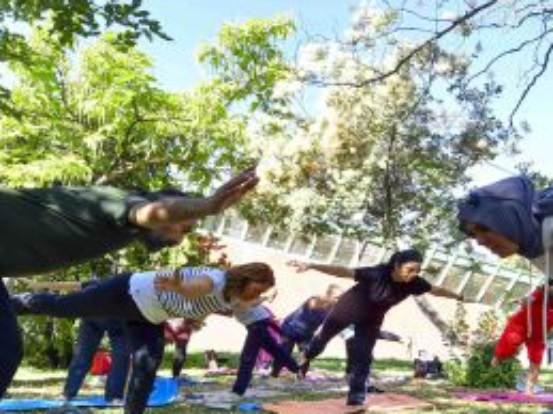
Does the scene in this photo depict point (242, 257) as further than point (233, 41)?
Yes

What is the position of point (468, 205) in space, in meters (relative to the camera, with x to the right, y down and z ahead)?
(0.89, 0.00, 3.40)

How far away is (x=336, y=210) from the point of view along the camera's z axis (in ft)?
50.4

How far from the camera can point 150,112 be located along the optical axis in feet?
39.6

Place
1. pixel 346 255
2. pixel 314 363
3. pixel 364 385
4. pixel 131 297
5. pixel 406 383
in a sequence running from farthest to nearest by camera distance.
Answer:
pixel 346 255 → pixel 314 363 → pixel 406 383 → pixel 364 385 → pixel 131 297

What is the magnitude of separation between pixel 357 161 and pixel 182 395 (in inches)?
309

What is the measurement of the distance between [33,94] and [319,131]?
6.02 meters

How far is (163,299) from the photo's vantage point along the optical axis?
5.81 metres

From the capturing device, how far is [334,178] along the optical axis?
50.8ft

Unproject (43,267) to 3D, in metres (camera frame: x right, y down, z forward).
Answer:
(-1.05, 0.28, 3.41)

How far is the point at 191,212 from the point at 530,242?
1.53 metres

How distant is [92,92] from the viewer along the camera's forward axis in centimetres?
1208

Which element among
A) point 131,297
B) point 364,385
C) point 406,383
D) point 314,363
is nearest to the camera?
point 131,297

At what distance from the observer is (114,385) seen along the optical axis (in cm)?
789

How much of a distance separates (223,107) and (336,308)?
18.4 feet

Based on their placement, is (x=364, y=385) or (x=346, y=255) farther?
(x=346, y=255)

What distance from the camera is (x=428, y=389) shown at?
10.3m

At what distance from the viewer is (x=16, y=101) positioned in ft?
38.0

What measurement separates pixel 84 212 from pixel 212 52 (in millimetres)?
11009

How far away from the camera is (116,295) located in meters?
6.06

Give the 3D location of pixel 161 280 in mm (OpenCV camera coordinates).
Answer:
(-872, 567, 5659)

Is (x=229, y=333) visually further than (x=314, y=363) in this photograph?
Yes

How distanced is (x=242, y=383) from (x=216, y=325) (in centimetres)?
1366
